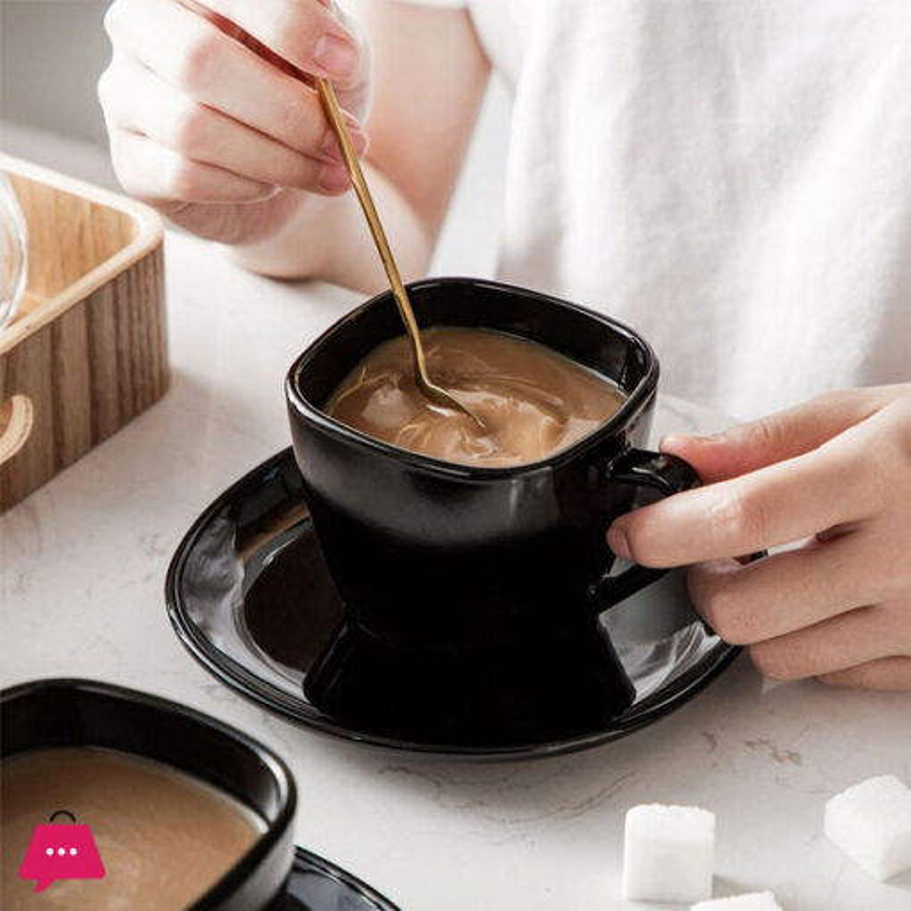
Going straight from the black saucer near (300, 611) to the gold stirring spoon near (384, 256) covers 3.6 in.
Along the camera's viewing axis, the sugar cube near (668, 854) is 19.1 in out.
Looking through the camera, the point at (229, 63) is about 23.1 in away.
Along the camera's viewing axis, the gold stirring spoon near (384, 256) is 22.2 in out.
The range from the camera to the point at (592, 384) is 21.5 in.
The camera is separated from the black saucer near (300, 611) by 21.9 in.
The sugar cube near (668, 854) and the point at (229, 63) sit about 9.4 in from each other.
